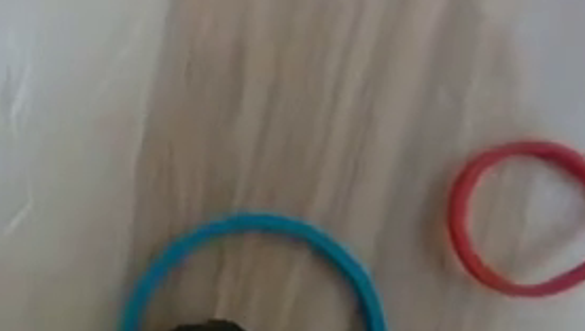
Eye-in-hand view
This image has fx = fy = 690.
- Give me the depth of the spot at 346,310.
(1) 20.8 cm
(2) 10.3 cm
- (2)
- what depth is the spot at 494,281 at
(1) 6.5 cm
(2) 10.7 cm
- (2)
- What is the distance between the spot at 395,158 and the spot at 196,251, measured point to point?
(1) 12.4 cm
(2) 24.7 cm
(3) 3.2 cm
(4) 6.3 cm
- (3)
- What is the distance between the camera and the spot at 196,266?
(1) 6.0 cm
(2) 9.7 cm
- (2)
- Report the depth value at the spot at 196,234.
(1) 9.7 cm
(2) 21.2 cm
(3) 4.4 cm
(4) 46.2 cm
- (1)
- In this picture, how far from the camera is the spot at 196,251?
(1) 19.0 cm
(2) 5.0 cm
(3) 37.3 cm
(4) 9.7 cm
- (4)
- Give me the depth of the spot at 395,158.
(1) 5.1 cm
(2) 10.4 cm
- (2)
